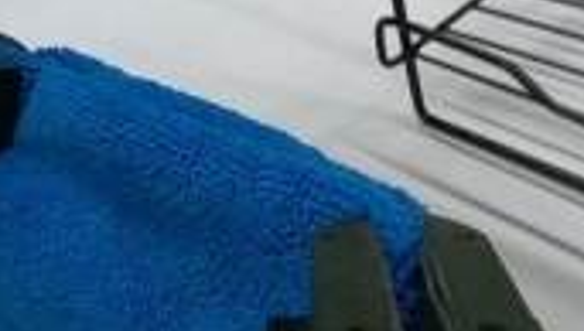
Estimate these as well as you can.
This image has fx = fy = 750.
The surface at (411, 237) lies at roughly 4.4 inches from the camera.
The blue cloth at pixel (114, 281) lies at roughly 6.5 inches from the camera.
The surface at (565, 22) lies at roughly 12.8 inches from the camera.
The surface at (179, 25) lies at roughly 16.5 inches from the camera.
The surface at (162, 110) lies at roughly 6.4 inches from the camera.
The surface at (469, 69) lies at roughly 12.5 inches from the camera.
